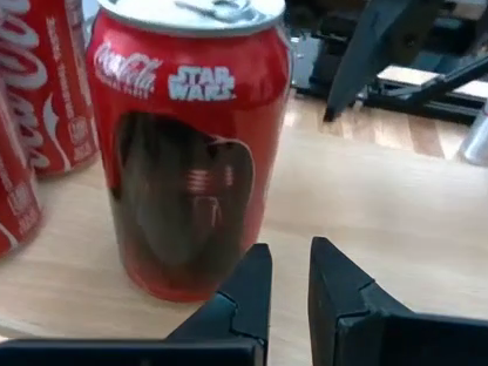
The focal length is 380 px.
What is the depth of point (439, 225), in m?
0.229
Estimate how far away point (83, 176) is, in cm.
22.9
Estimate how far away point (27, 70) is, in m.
0.176
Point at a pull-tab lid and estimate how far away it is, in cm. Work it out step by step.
Position in the image: (182, 8)
Opposite edges: (106, 9), (284, 9)
Size in the image = 284 - 106 = 178 px
Real size ≈ 4.8 cm
Distance = focal length × real size / size in the image = 380 × 4.8 / 178 = 10.2 cm
